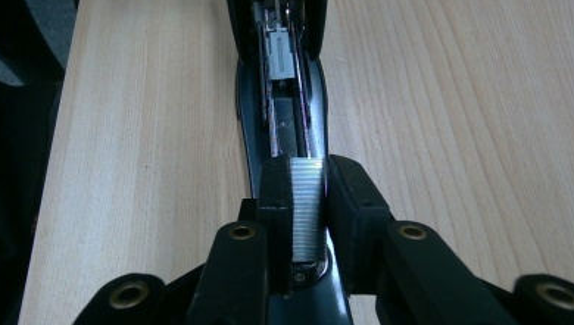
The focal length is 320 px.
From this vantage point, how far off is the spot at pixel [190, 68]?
21 centimeters
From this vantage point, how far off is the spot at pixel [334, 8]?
23 centimeters
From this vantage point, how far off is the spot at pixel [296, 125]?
15 centimeters
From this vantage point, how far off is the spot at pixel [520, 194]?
18 centimeters
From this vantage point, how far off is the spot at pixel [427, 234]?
7 centimeters
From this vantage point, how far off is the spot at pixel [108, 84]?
20 centimeters
